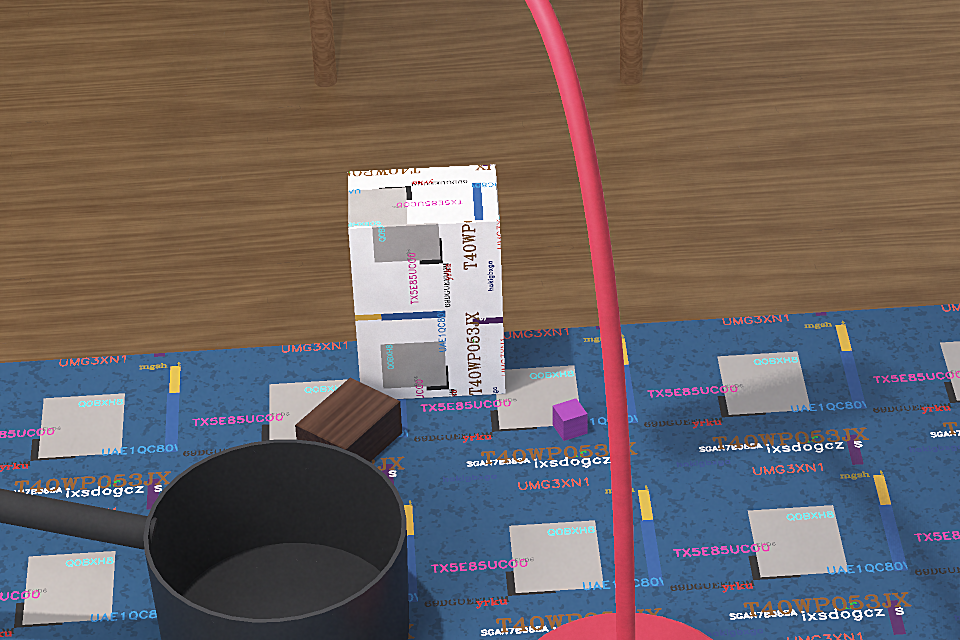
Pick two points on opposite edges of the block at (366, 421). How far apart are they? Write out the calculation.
True size ≈ 6.4 cm
Edge pixels: (316, 406), (401, 432)
Apparent size = √((401 - 316)² + (432 - 406)²) = 89 px
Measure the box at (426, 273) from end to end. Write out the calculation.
True size ≈ 17.3 cm
Edge pixels: (421, 168), (432, 396)
Apparent size = √((432 - 421)² + (396 - 168)²) = 228 px
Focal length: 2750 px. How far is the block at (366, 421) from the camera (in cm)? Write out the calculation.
Depth = focal length · true size / apparent size = 2750 · 6.4 / 89 = 197.8 cm
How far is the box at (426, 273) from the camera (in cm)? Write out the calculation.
Depth = focal length · true size / apparent size = 2750 · 17.3 / 228 = 208.7 cm
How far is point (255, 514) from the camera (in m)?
1.872
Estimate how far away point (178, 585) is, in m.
1.851
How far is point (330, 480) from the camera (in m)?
1.849
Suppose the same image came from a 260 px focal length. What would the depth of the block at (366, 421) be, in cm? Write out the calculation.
Depth = focal length · true size / apparent size = 260 · 6.4 / 89 = 18.7 cm
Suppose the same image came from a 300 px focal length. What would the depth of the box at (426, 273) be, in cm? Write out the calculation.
Depth = focal length · true size / apparent size = 300 · 17.3 / 228 = 22.8 cm
